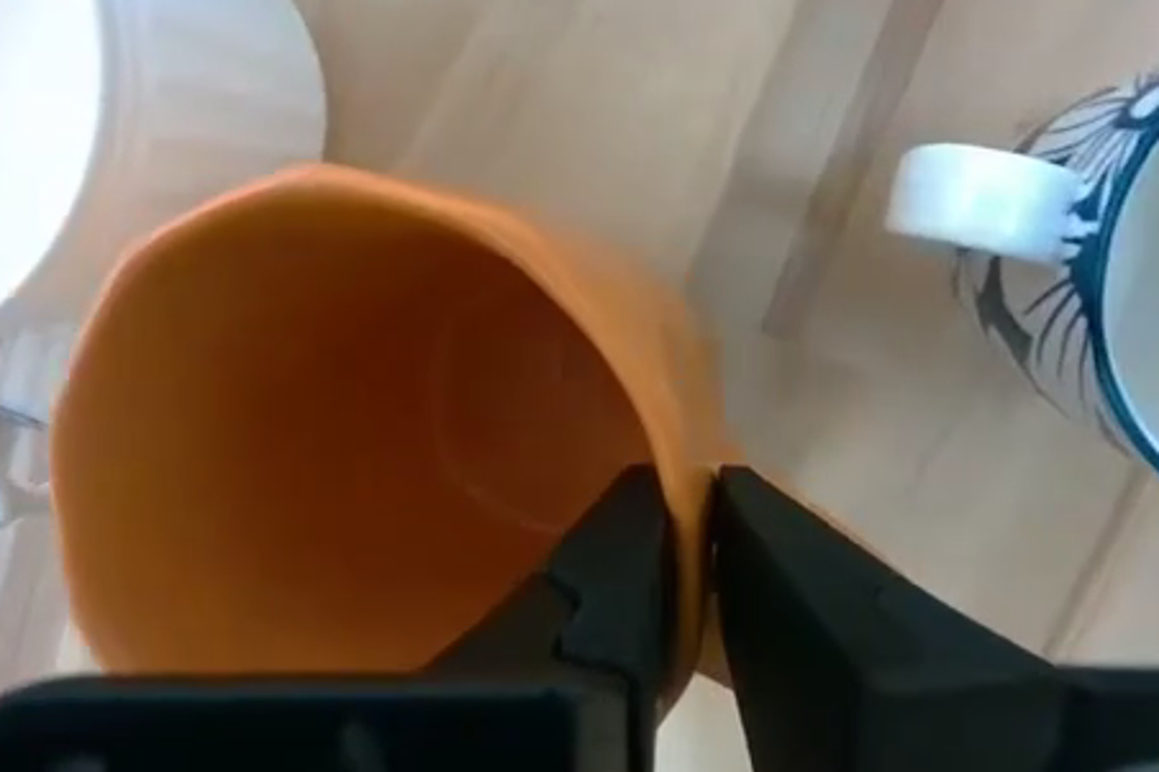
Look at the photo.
The z-distance from the camera to the handle @ (980, 198) is 5.5 inches.
A straight line from the white cup @ (52, 75) to the orange mug @ (383, 370) would be 3.0 inches long.
Measured along its longest side, the handle @ (980, 198) is about 1.2 inches.
The width across the handle @ (980, 198) works out to 0.6 inches.
